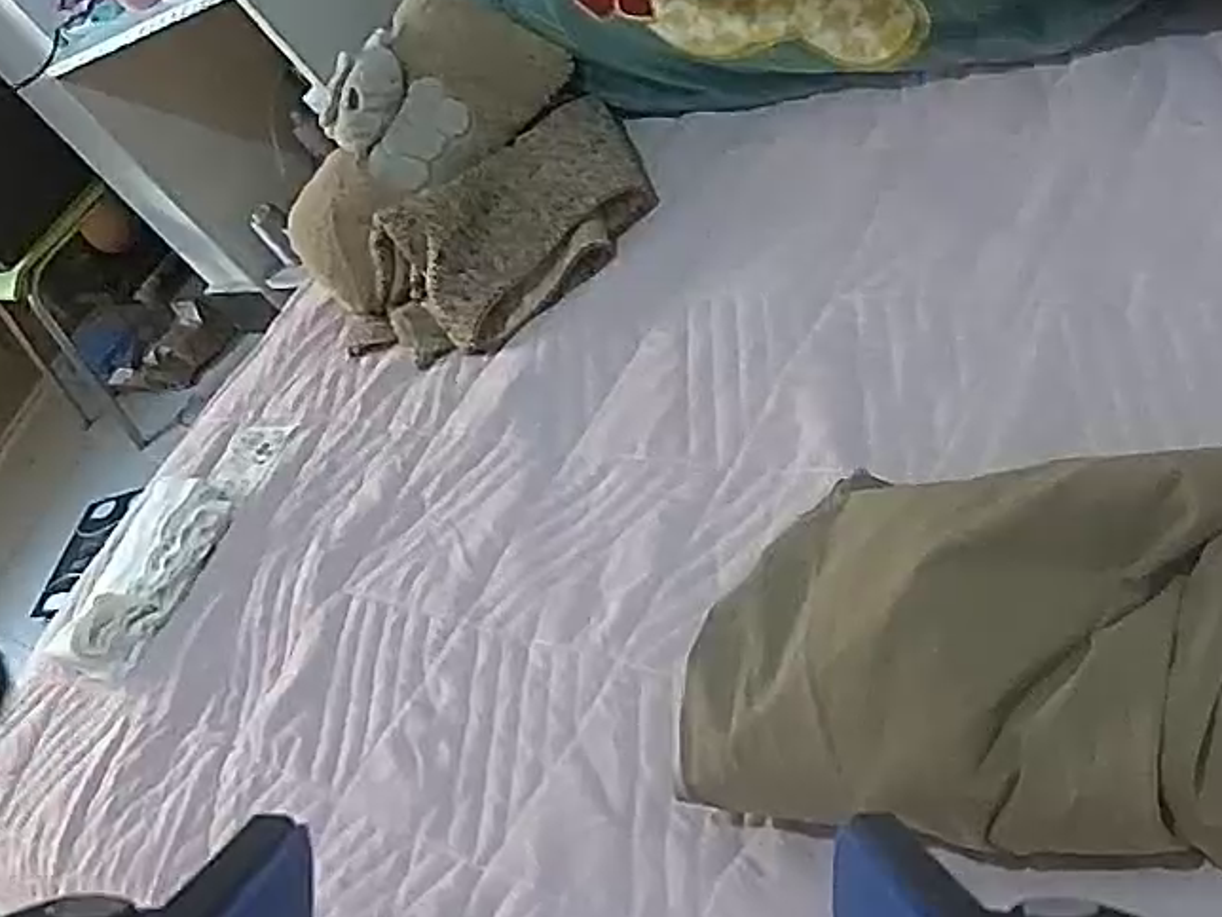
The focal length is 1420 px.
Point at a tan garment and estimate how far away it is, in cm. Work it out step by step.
Pixel: (1027, 661)
Opposite edges: (979, 852), (1003, 473)
Apparent size = sqrt((1003 - 979)^2 + (852 - 473)^2) = 380 px
Actual size ≈ 14.7 cm
Distance from the camera = focal length * actual size / apparent size = 1420 * 14.7 / 380 = 54.9 cm
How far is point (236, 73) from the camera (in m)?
2.18
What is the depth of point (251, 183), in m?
2.26
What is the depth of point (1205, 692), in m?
0.46
